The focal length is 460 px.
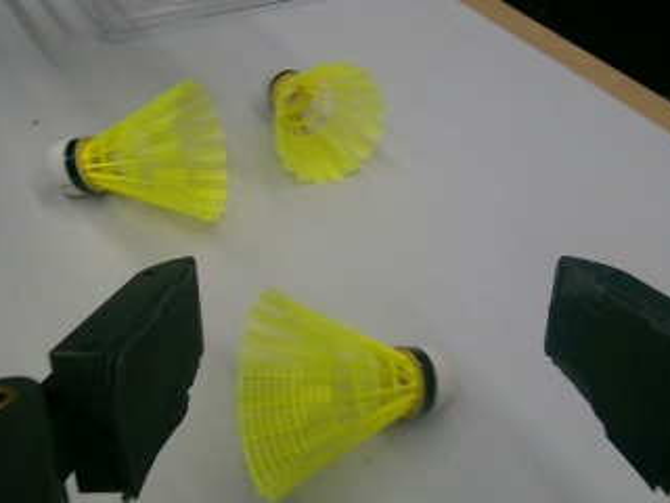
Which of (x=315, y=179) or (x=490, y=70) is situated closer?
(x=315, y=179)

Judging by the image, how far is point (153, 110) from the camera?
0.194m

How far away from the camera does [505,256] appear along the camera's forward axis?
0.803ft

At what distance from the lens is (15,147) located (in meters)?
0.238

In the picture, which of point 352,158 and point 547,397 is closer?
point 547,397

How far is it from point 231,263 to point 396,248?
0.276 ft

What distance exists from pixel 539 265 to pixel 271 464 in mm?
173

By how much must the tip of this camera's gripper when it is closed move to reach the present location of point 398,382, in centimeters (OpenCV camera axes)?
(1.4, 3.8, 4.9)

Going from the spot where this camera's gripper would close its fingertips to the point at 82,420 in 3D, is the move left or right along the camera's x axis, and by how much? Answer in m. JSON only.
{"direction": "left", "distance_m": 0.043}

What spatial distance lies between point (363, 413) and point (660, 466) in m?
0.096

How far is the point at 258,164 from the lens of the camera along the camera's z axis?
25.9cm

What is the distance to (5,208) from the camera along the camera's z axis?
0.214m

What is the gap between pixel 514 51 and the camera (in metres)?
0.394

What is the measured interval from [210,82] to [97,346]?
0.272 metres

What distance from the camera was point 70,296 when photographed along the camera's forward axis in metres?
0.192

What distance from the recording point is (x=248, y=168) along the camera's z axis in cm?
25.5

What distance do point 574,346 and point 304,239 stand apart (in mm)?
159

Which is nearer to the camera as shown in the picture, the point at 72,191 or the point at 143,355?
the point at 143,355

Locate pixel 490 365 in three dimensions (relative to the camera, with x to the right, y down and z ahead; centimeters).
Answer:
(7.0, 5.1, 20.4)

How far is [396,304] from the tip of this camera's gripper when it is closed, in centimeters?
10.7

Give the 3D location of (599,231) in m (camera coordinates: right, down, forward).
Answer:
(0.157, -0.012, 0.269)

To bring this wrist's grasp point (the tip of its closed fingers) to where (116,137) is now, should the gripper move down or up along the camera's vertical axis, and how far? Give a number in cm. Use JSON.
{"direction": "up", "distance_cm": 6.0}

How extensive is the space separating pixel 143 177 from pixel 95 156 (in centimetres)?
2.7

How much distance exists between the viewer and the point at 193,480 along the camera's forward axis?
0.518ft

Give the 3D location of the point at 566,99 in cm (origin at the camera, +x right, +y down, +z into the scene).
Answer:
(18.2, -11.9, 35.6)

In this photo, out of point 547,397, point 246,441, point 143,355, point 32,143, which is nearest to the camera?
point 143,355

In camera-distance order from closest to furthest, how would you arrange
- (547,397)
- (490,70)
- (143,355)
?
(143,355) → (547,397) → (490,70)
